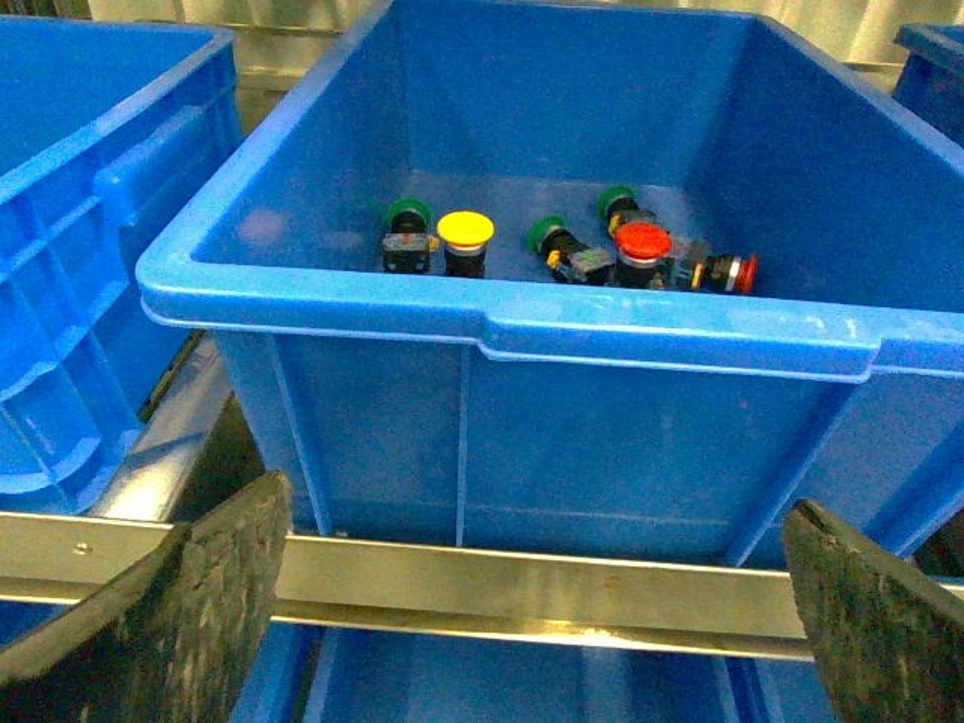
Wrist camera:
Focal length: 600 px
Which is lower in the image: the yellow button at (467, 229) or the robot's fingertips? the robot's fingertips
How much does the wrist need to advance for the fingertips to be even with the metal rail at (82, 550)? around 12.3 centimeters
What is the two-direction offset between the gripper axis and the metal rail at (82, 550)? left 19.6 centimeters, then down 14.5 centimeters
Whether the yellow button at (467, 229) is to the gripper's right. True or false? false
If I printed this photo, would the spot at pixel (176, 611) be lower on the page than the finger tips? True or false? true
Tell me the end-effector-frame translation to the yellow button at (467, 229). left 1.7 centimeters, then down 6.3 centimeters, then forward 35.4 centimeters
